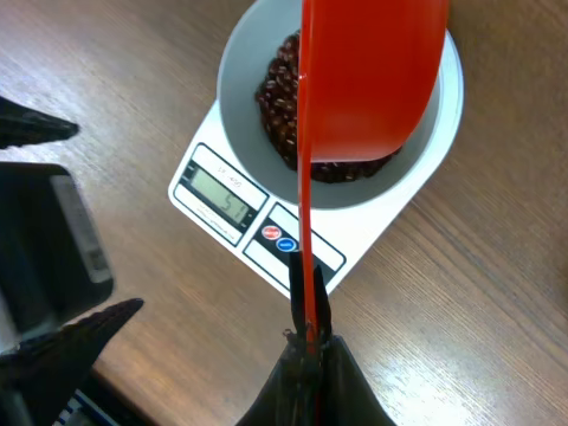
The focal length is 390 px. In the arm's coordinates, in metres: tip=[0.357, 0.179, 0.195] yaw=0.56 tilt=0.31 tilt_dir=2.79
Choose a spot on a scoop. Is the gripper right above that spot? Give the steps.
Scoop: pixel (370, 42)
Where the gripper would land: (373, 215)
Gap right in the picture ≈ 0.010 m
Gap up in the picture ≈ 0.073 m
Picture right, in the arm's axes = (cos(yaw), sin(yaw)) = (cos(0.56), sin(0.56)) = (0.847, 0.531)
Picture up, in the arm's axes = (-sin(yaw), cos(yaw)) = (-0.531, 0.847)
Move = gap right × picture right + gap up × picture up = 0.010 × (0.847, 0.531) + 0.073 × (-0.531, 0.847) = (-0.030, 0.067) m
New position = tip + move = (0.357, 0.179) + (-0.030, 0.067) = (0.327, 0.246) m
Distance to move = √((-0.030)² + 0.067²) = 0.073 m
Lined up (within 0.02 m)? 0.073 ≥ 0.02, so no
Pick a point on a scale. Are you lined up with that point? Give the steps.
Scale: pixel (232, 197)
Where the gripper would land: (373, 215)
Gap right in the picture ≈ -0.110 m
Gap up in the picture ≈ 0.007 m
Picture right, in the arm's axes = (cos(yaw), sin(yaw)) = (cos(0.56), sin(0.56)) = (0.847, 0.531)
Picture up, in the arm's axes = (-sin(yaw), cos(yaw)) = (-0.531, 0.847)
Move = gap right × picture right + gap up × picture up = -0.110 × (0.847, 0.531) + 0.007 × (-0.531, 0.847) = (-0.097, -0.052) m
New position = tip + move = (0.357, 0.179) + (-0.097, -0.052) = (0.260, 0.127) m
Distance to move = √((-0.097)² + (-0.052)²) = 0.110 m
Lined up (within 0.02 m)? 0.110 ≥ 0.02, so no
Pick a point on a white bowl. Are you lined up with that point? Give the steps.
White bowl: pixel (271, 19)
Where the gripper would land: (373, 215)
Gap right in the picture ≈ -0.058 m
Gap up in the picture ≈ 0.119 m
Picture right, in the arm's axes = (cos(yaw), sin(yaw)) = (cos(0.56), sin(0.56)) = (0.847, 0.531)
Picture up, in the arm's axes = (-sin(yaw), cos(yaw)) = (-0.531, 0.847)
Move = gap right × picture right + gap up × picture up = -0.058 × (0.847, 0.531) + 0.119 × (-0.531, 0.847) = (-0.112, 0.070) m
New position = tip + move = (0.357, 0.179) + (-0.112, 0.070) = (0.245, 0.249) m
Distance to move = √((-0.112)² + 0.070²) = 0.132 m
Lined up (within 0.02 m)? 0.132 ≥ 0.02, so no
